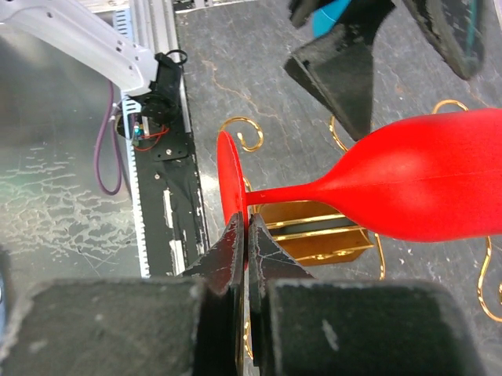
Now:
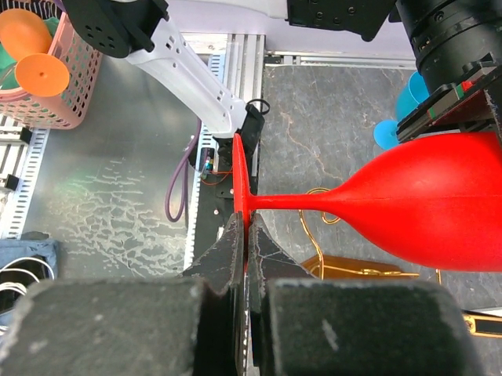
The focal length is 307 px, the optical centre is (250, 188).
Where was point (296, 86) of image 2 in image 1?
[212, 30]
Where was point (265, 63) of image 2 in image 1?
[176, 11]
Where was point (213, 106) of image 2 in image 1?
[115, 59]
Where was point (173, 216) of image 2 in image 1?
[111, 189]
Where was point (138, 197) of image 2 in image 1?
[71, 180]
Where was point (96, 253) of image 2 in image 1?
[40, 247]
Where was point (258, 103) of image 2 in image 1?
[175, 54]
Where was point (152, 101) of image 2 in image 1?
[61, 75]
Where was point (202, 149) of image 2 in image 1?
[129, 115]
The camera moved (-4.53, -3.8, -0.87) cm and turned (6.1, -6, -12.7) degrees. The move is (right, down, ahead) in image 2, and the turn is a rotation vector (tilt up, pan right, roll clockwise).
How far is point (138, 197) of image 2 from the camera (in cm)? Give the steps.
In image 1: (71, 180)
Lens distortion: small
Without the rotation = (71, 180) rotated by (-6.1, 6, 12.7) degrees = (114, 178)
Disparity in x = 114 − 138 = -24 px
Pixels from centre = 114 − 250 = -136 px
Depth = (focal length × move right − pixels from centre × move ahead) / disparity = (307 × (-4.53) − (-136) × (-0.87)) / (-24) = (-1390.71 − 118.32) / (-24) = -1509.03 / (-24) = 62.9 cm
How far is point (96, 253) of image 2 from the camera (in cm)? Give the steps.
In image 1: (40, 247)
Lens distortion: small
Without the rotation = (40, 247) rotated by (-6.1, 6, 12.7) degrees = (70, 234)
Disparity in x = 70 − 96 = -26 px
Pixels from centre = 70 − 250 = -180 px
Depth = (focal length × move right − pixels from centre × move ahead) / disparity = (307 × (-4.53) − (-180) × (-0.87)) / (-26) = (-1390.71 − 156.6) / (-26) = -1547.31 / (-26) = 59.5 cm
